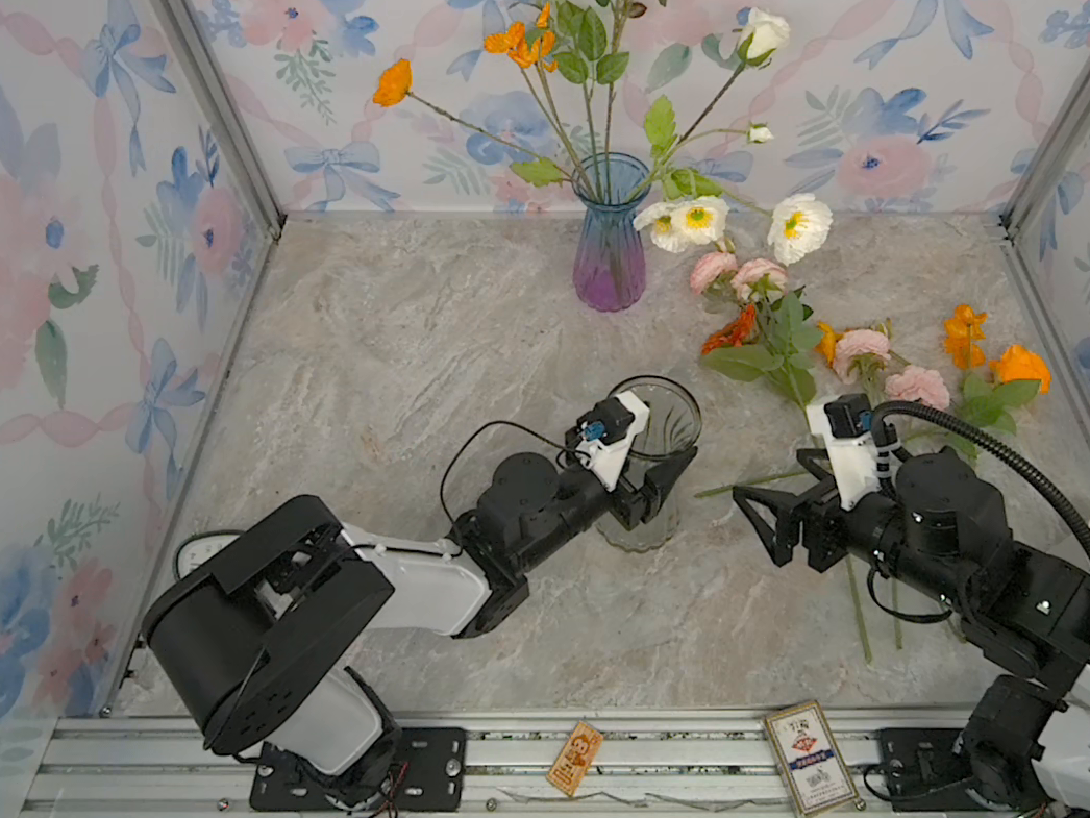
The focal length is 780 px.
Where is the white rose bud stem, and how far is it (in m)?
(763, 33), 0.836 m
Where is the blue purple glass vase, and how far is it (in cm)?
(611, 254), 105.1 cm
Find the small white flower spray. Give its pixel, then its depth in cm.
(695, 207), 68.4 cm
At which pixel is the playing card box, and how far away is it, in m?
(814, 773), 0.740 m
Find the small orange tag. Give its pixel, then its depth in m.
(579, 749), 0.759 m
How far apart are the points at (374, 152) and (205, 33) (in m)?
0.269
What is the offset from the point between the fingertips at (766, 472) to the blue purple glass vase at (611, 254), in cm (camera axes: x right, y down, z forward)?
-14.7, -22.8, 29.5
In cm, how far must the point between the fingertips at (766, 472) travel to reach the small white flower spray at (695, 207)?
27.1
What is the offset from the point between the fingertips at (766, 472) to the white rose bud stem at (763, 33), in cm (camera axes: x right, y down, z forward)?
1.4, -45.3, 8.0
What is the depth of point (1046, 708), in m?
0.657
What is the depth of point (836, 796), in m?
0.733
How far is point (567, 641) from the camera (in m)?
0.838
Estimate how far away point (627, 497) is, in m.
0.733
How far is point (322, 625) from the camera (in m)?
0.458
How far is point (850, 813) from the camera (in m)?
0.738
